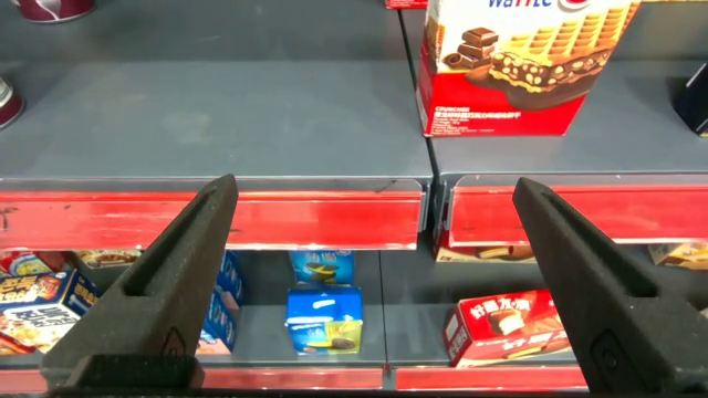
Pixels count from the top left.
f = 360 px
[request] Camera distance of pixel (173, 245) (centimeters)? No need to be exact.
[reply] 9 centimeters.
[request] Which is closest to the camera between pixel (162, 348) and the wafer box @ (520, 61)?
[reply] Pixel (162, 348).
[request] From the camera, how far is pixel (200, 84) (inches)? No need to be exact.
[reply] 11 inches.
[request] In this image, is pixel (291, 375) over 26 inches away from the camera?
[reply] No.
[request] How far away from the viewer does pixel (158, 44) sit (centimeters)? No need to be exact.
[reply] 33 centimeters.
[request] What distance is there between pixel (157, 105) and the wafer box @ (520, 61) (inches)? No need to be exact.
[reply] 10 inches.
